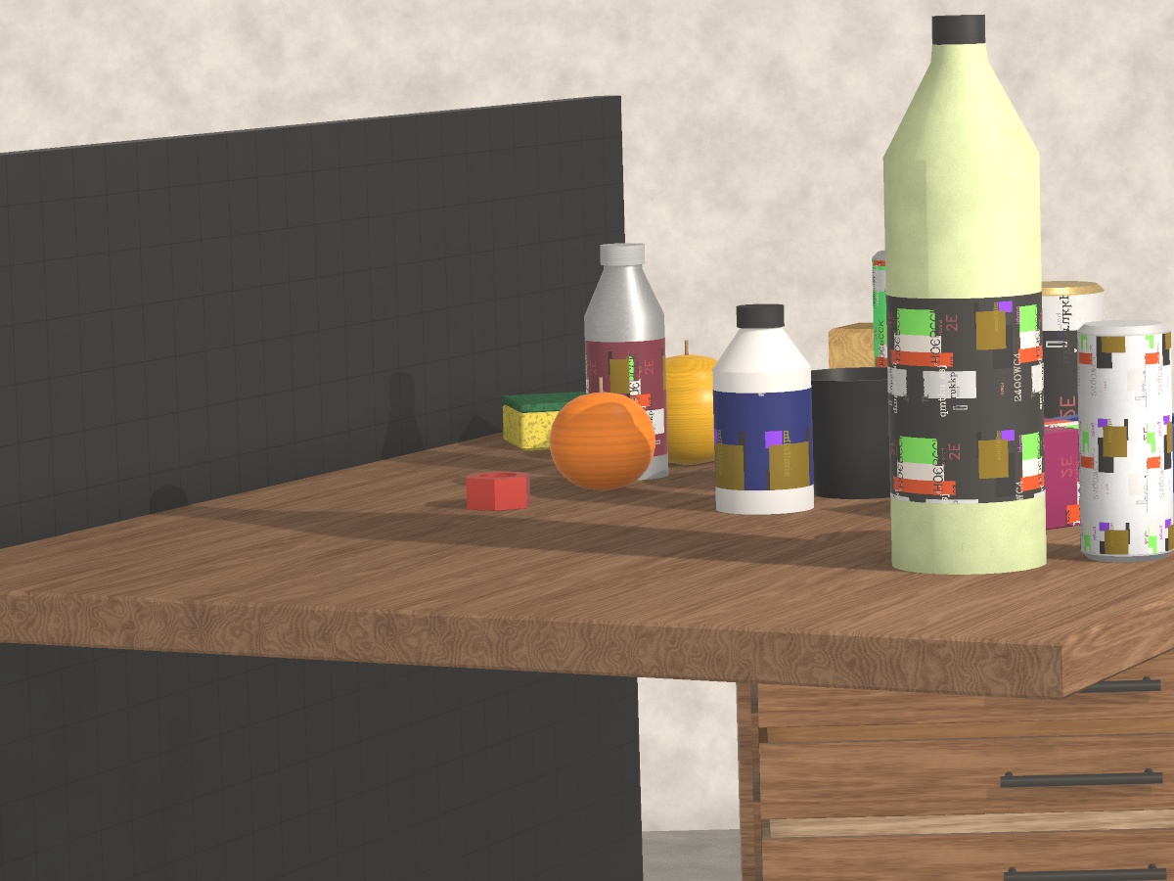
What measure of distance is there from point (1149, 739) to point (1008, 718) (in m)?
0.136

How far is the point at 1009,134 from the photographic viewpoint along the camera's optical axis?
2.482 metres

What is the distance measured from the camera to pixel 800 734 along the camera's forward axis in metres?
4.465

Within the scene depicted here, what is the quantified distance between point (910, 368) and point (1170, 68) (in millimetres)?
3116

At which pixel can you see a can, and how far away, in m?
(1125, 440), 2.511 m

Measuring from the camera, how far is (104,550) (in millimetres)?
2702

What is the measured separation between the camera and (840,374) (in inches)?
114.36

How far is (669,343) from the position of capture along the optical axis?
219.93 inches

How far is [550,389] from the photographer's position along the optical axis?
3363 mm

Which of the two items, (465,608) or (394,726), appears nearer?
(465,608)

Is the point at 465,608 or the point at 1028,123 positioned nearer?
the point at 465,608

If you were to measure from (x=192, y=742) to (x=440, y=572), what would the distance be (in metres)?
0.417

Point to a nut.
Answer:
(498, 490)

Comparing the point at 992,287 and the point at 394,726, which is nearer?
the point at 992,287

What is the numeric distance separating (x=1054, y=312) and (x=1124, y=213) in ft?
8.673

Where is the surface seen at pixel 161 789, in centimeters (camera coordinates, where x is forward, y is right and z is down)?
(289.3, -27.6, 22.7)

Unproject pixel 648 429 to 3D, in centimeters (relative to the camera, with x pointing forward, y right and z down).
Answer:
(291.2, 4.0, -0.7)

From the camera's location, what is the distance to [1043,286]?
2.963 m

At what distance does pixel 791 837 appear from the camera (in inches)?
168.24
